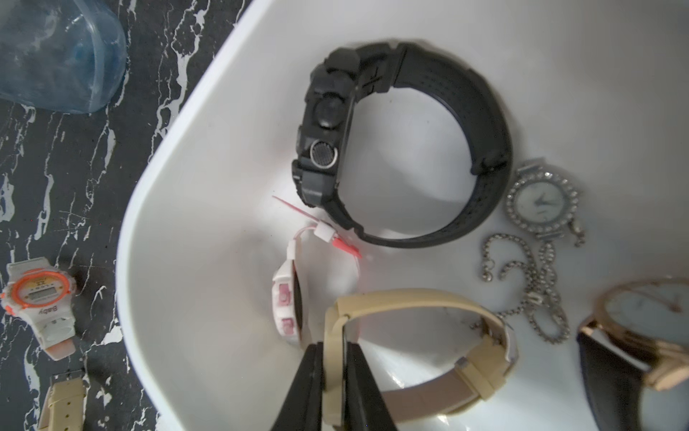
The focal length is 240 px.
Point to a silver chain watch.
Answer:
(540, 201)

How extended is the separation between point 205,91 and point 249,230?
0.062 meters

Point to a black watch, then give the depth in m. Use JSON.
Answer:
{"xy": [484, 123], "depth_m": 0.100}

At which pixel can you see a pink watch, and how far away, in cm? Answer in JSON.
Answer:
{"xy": [285, 298], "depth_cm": 9.9}

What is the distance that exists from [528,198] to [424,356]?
8.4cm

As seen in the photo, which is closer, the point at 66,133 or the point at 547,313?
the point at 547,313

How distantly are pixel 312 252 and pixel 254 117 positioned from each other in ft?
0.229

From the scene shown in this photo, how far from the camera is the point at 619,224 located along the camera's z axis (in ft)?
0.321

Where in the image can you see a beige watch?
(421, 302)

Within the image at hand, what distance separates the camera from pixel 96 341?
17.8cm

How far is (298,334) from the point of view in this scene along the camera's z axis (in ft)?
0.335

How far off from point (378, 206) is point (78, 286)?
0.232 meters

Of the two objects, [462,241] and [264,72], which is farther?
[462,241]

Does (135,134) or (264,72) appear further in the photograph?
(135,134)

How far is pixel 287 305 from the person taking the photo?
0.097 m

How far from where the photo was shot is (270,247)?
131 mm

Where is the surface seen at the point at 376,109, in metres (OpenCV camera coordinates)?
(0.021, -0.052, 0.124)

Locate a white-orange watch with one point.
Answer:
[35, 295]

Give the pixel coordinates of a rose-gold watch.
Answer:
[652,317]

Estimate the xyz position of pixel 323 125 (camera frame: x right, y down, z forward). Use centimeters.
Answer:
(-0.4, -2.8, 8.0)

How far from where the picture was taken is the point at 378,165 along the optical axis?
4.91 inches

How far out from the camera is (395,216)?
0.402 ft

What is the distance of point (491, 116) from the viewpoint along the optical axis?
0.320ft
